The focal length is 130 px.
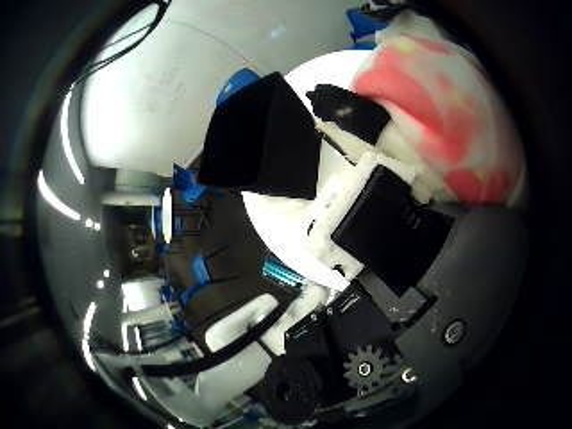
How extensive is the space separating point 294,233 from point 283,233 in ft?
0.158

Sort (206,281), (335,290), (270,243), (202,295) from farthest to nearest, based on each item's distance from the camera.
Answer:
(202,295) > (206,281) > (270,243) > (335,290)

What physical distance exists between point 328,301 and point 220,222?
7.095 ft

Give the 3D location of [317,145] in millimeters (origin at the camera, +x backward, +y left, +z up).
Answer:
(-420, -111, 223)

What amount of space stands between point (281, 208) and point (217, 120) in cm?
40.3

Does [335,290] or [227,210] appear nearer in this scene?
[335,290]

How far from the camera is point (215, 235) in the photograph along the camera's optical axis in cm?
225.5

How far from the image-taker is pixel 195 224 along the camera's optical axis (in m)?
2.741

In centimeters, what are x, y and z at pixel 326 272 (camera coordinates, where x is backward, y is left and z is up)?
(-42.7, -14.4, -21.1)

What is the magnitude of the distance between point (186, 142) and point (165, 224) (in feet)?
6.235

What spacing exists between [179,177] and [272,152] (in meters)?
1.961

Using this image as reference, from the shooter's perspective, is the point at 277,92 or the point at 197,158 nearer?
the point at 277,92

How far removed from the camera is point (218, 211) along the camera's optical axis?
2203 millimetres

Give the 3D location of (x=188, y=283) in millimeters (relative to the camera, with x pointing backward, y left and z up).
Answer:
(-3195, 2899, -2174)

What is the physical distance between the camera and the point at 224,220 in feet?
6.934

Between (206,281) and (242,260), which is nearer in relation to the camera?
(206,281)

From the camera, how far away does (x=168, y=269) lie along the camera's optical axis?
15.294 ft

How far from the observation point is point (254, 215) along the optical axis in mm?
610

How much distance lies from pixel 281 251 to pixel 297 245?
0.078m

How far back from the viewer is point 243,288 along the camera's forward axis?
1841 mm

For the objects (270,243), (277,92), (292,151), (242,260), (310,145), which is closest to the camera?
(277,92)

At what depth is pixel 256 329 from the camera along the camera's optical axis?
24.1 centimetres

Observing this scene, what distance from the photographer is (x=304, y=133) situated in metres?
0.336
